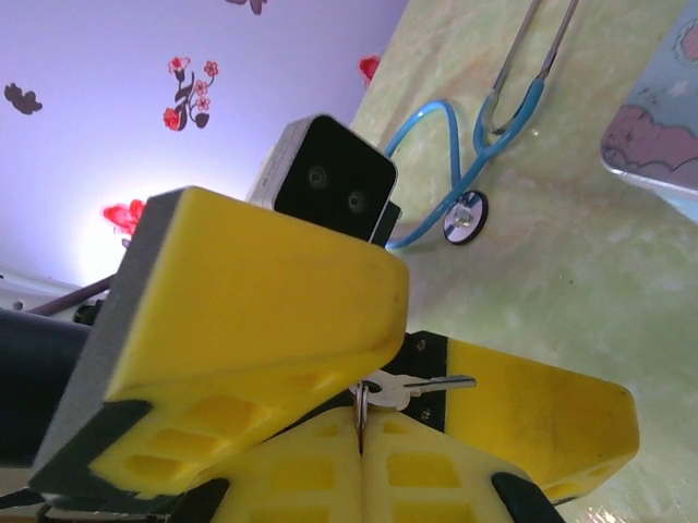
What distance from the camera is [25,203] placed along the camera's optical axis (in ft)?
1.993

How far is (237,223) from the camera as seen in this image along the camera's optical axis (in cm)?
5.9

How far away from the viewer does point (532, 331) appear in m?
0.257

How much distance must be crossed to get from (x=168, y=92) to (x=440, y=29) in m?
0.390

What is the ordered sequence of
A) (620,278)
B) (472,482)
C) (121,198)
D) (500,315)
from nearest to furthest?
1. (472,482)
2. (620,278)
3. (500,315)
4. (121,198)

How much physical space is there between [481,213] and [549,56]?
0.125 m

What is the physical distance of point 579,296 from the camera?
0.237m

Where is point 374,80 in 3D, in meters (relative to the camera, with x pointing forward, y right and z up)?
(0.615, 0.033, 0.265)

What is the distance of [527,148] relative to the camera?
308 mm

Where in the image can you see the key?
(420, 384)

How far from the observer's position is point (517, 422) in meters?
0.119

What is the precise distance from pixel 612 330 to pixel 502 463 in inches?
7.31

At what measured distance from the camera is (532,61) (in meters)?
0.331

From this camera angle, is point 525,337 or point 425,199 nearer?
point 525,337

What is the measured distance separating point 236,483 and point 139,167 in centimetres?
67.4

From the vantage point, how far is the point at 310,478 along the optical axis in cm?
6.4

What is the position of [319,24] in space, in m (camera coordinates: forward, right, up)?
(0.642, -0.050, 0.362)

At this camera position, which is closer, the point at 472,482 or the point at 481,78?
the point at 472,482
